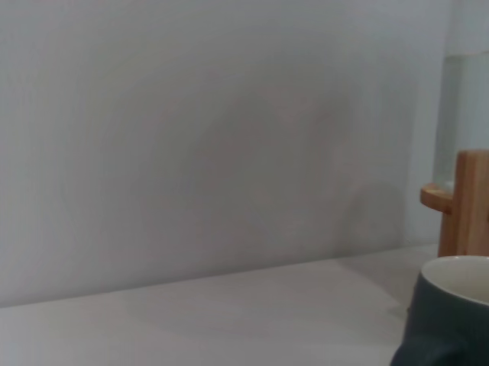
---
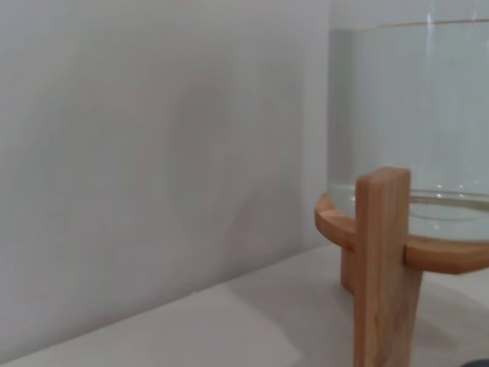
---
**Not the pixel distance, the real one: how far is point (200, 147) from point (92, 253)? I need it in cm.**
12.4 cm

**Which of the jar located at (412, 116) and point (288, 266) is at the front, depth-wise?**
Going with the jar located at (412, 116).

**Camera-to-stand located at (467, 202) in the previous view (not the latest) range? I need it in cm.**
32.2 cm.

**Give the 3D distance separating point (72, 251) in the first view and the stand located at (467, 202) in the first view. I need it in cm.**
I get 32.0 cm.

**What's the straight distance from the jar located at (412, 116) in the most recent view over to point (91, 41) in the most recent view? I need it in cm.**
I'd say 21.7 cm.

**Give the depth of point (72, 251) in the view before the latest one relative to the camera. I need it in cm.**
The depth is 41.4 cm.

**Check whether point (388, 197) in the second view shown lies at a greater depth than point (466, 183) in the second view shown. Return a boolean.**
false

